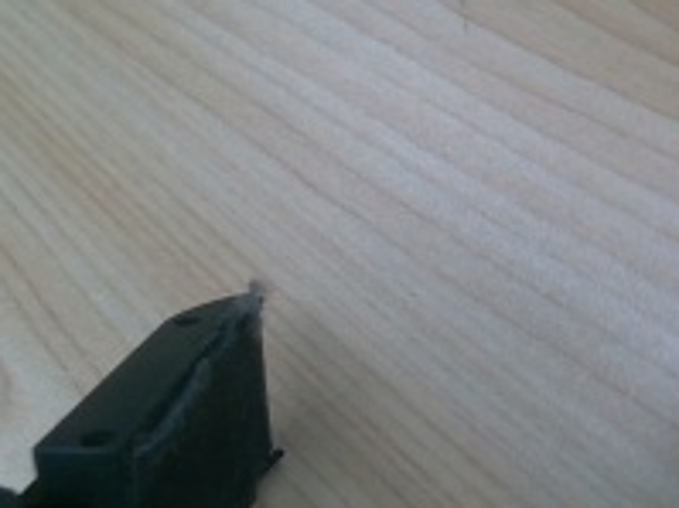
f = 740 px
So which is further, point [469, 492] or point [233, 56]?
Point [233, 56]

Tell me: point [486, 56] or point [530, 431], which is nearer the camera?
Point [530, 431]

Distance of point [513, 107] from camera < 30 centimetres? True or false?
True

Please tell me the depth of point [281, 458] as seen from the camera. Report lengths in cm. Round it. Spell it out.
Ten centimetres

